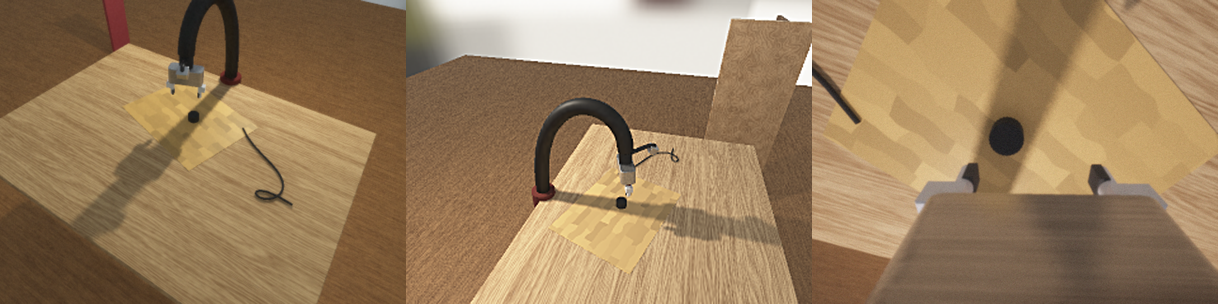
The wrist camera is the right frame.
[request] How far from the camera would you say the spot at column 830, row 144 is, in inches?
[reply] The distance from the camera to the spot at column 830, row 144 is 10.4 in.
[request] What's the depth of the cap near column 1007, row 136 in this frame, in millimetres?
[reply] From the viewpoint of this photo, the cap near column 1007, row 136 is 227 mm away.
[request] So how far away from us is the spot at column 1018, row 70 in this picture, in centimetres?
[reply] The spot at column 1018, row 70 is at a depth of 22.1 cm.
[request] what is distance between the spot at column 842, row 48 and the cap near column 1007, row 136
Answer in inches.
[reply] The actual distance between the spot at column 842, row 48 and the cap near column 1007, row 136 is close to 7.8 in.
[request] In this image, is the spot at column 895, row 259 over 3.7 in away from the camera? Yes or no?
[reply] no
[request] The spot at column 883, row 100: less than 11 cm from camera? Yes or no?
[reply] no
